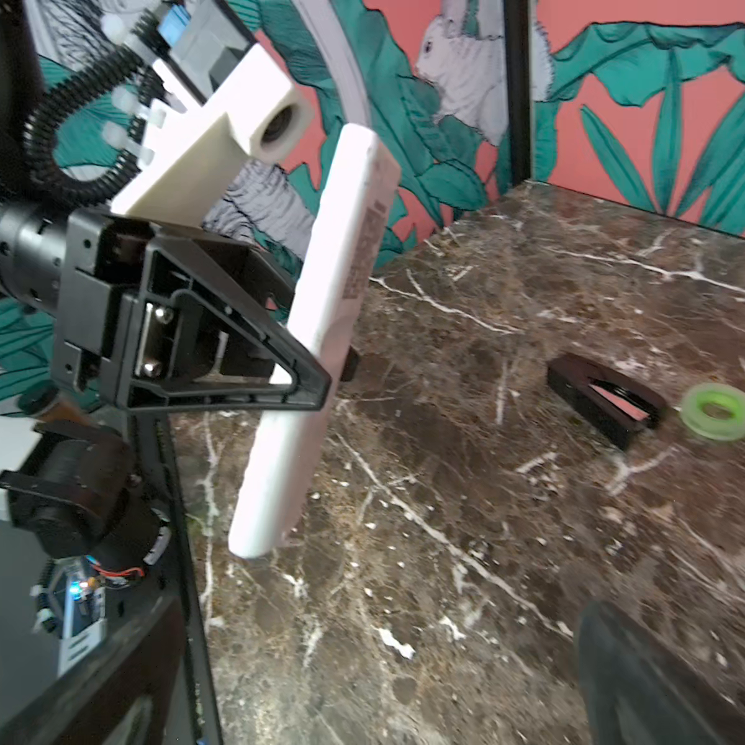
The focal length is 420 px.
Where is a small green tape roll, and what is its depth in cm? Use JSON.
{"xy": [716, 407], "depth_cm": 35.9}
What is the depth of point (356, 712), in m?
0.292
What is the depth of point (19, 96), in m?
0.165
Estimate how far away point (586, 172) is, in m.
0.687
